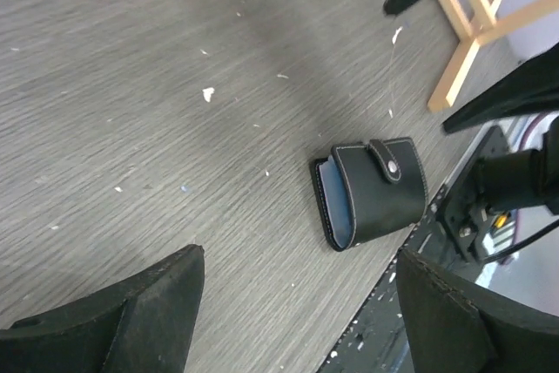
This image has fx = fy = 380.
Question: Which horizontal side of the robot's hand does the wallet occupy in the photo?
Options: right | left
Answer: right

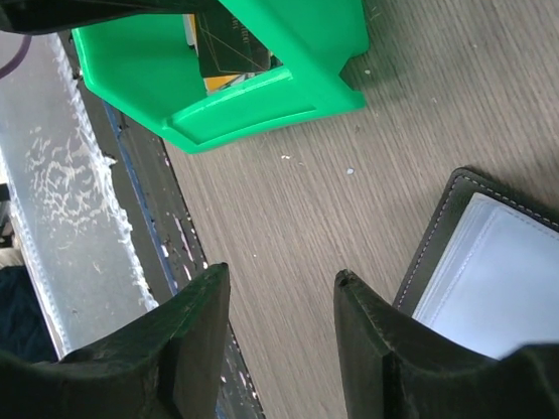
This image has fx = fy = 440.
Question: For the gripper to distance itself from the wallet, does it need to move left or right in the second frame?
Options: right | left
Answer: left

